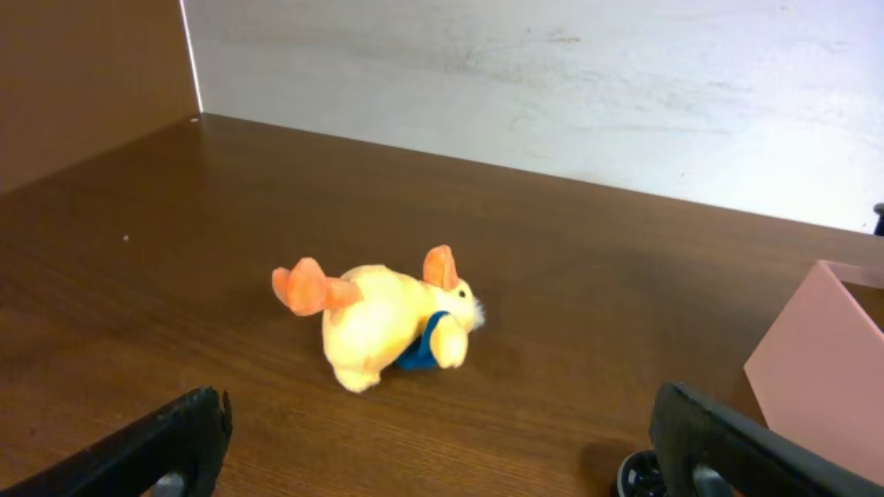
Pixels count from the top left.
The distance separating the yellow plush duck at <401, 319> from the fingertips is 0.186 metres.
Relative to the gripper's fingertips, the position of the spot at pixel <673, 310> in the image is higher.
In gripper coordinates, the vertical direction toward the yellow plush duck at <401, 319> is down.
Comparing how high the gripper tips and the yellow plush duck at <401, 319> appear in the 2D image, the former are lower.
